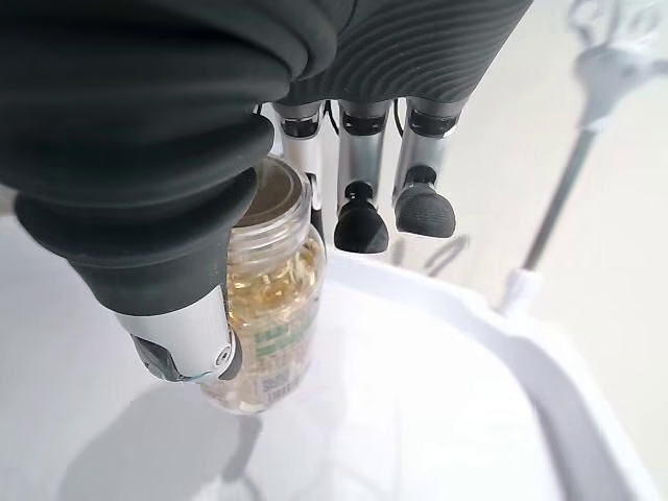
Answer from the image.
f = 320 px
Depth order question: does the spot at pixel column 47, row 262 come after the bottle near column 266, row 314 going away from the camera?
yes
